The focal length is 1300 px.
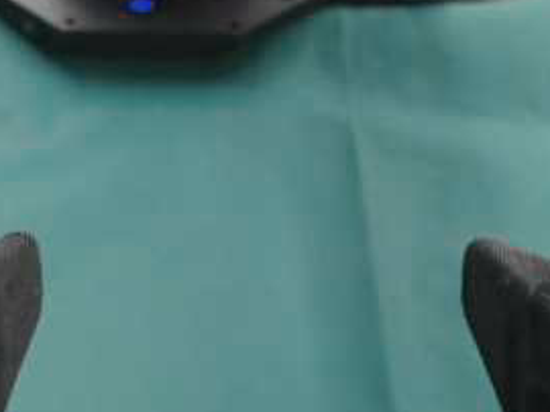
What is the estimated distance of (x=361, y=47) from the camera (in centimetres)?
62.9

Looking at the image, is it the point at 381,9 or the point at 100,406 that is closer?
the point at 100,406

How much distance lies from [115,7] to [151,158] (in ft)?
0.326

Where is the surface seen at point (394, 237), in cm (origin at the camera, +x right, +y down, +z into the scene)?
(4.8, 1.3, 52.5)

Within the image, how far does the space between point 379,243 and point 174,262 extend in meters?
0.083

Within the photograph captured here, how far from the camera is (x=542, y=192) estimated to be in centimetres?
55.5

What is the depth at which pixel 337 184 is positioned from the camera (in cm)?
54.9

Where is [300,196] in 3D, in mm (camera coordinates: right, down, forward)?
(11, -4, 541)

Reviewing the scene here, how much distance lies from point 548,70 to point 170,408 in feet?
0.897

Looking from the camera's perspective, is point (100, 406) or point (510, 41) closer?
point (100, 406)

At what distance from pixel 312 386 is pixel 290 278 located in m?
0.057

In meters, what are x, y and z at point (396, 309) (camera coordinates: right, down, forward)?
(0.046, 0.039, 0.493)

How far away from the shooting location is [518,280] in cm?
13.9

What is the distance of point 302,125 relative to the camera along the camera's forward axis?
0.581m

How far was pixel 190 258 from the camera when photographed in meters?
0.508

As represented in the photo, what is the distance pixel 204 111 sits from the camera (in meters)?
0.585

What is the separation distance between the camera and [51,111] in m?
0.576

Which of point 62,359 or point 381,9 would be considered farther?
point 381,9

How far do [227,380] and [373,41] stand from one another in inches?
9.14

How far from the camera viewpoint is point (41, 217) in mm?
520
